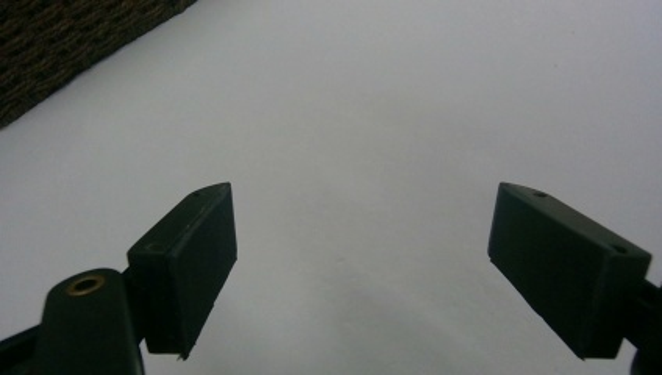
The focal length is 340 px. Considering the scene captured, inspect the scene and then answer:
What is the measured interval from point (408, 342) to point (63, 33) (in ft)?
1.12

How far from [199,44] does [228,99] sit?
0.08 metres

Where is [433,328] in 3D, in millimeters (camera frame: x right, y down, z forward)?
(50, 67, 161)

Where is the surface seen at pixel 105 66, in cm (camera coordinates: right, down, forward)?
(-20.1, -10.9, 30.1)

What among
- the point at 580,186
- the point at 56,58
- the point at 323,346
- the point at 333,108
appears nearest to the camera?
the point at 323,346

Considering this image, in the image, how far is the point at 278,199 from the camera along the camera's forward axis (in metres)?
0.21

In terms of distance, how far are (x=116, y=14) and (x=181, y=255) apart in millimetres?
318

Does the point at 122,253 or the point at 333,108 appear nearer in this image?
the point at 122,253

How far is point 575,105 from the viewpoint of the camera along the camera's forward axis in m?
0.21

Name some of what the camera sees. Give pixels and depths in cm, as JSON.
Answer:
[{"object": "basket", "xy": [69, 47], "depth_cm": 28.0}]

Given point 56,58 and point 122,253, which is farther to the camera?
point 56,58

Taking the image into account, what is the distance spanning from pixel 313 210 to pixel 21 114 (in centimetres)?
26.9

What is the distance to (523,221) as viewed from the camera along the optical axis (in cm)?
8.8

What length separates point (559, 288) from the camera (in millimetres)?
76

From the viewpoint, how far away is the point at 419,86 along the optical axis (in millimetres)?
240

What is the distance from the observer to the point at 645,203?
0.18 meters

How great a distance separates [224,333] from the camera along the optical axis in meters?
0.17

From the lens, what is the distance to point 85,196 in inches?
9.11
